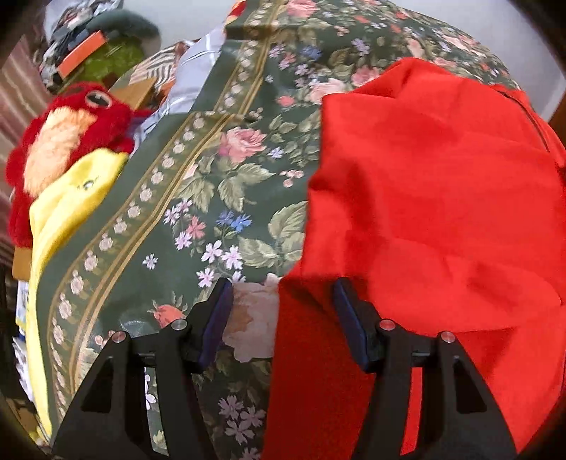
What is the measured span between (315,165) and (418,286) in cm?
12.1

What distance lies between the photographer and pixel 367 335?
0.070 meters

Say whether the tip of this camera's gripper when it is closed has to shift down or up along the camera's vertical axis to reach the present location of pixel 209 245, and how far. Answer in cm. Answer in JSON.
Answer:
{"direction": "up", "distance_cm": 2.3}

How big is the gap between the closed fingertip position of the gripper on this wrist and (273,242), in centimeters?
2.7

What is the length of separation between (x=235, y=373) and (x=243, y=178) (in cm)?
14.1

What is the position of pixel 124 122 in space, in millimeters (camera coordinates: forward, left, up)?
(222, 229, 152)

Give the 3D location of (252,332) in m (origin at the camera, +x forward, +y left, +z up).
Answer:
(0.105, 0.017, -0.055)

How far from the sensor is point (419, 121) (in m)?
0.140

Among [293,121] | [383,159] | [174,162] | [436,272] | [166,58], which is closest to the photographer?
[436,272]

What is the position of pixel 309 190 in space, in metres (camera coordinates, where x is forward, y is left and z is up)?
(0.149, -0.017, 0.026)

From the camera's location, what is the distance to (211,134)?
192 millimetres

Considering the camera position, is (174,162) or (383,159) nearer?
(383,159)

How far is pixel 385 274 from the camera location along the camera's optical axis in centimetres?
10.5

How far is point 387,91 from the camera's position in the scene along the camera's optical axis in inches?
5.75

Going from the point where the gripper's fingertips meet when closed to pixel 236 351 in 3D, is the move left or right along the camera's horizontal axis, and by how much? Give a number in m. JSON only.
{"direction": "left", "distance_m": 0.024}

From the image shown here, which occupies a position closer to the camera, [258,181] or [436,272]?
[436,272]

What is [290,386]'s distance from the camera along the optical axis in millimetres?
85

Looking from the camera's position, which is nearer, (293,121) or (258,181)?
(258,181)

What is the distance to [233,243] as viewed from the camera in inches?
5.49

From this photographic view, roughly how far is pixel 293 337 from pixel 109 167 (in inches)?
9.33

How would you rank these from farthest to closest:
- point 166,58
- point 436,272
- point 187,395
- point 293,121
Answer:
1. point 166,58
2. point 293,121
3. point 436,272
4. point 187,395

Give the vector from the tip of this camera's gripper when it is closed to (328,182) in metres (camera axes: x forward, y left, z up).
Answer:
(0.006, -0.029, 0.064)

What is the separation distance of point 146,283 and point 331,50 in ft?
1.026

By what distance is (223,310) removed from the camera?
0.095 metres

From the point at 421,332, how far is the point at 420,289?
2.4cm

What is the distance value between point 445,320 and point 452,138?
0.140 metres

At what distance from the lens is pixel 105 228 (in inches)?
4.57
